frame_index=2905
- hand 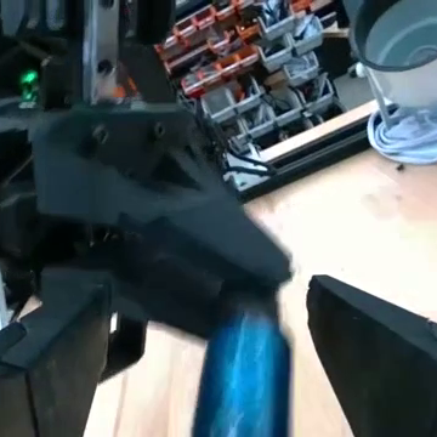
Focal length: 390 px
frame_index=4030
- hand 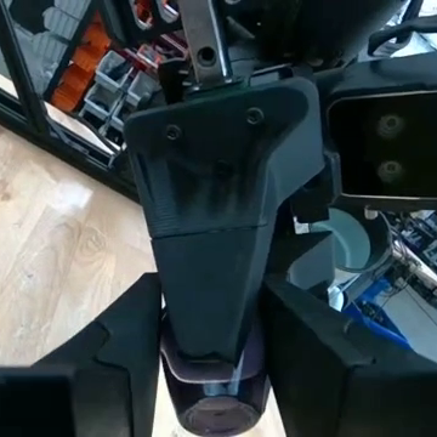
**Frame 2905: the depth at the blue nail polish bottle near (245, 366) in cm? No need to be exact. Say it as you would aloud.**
eight centimetres

